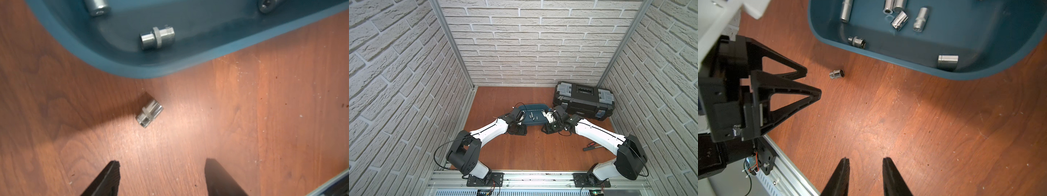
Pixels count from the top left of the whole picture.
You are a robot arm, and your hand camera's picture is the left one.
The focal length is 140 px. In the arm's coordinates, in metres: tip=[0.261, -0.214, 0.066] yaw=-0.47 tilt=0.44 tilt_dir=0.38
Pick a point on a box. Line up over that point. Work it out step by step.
Box: pixel (140, 71)
Where the gripper would land: (149, 127)
Error right in the image ≈ -0.016 m
Error up in the image ≈ 0.060 m
Image right, in the arm's axes = (cos(yaw), sin(yaw)) = (cos(-0.47), sin(-0.47)) = (0.892, -0.453)
Image up, in the arm's axes = (-sin(yaw), cos(yaw)) = (0.453, 0.892)
Move = error right · image right + error up · image up = -0.016 · (0.892, -0.453) + 0.060 · (0.453, 0.892) = (0.013, 0.061) m
New position = tip + move = (0.261, -0.214) + (0.013, 0.061) = (0.274, -0.153) m
Length of the move = √(0.013² + 0.061²) = 0.062 m
Lined up before the move (within 0.02 m)? 0.062 ≥ 0.02, so no
